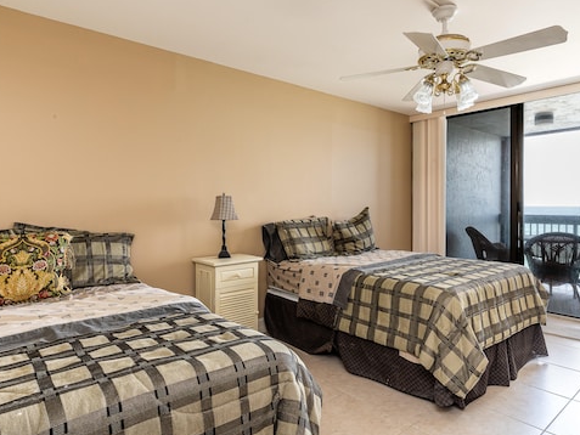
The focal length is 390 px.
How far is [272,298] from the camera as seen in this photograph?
372 cm

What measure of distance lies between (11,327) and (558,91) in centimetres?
481

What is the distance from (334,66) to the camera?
3474mm

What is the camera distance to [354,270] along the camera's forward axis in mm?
3053

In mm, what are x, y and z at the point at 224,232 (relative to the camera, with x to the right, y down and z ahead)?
(-559, 128, 3452)

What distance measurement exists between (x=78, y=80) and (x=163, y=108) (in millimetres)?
611

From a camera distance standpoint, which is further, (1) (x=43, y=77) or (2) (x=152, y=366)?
(1) (x=43, y=77)

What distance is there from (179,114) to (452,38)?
2.17m

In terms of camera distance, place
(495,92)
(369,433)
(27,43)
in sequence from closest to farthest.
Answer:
(369,433), (27,43), (495,92)

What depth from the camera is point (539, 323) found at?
3.01 metres

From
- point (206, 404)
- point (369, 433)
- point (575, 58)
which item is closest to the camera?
point (206, 404)

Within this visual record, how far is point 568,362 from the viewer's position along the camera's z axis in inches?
118

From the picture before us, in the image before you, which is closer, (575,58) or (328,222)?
(575,58)

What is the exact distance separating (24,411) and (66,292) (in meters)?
1.35

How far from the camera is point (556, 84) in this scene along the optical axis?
382cm

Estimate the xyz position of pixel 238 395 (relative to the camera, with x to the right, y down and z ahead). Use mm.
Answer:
(-186, 660, 1499)

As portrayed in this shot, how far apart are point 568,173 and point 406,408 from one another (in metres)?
3.20

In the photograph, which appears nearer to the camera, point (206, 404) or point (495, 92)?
point (206, 404)

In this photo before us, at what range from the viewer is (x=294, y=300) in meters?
3.48

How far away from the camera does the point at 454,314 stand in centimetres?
236

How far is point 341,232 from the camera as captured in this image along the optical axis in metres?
4.07

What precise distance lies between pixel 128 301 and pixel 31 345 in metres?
0.59

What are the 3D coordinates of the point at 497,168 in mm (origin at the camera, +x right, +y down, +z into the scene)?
(2476, -586, 4539)
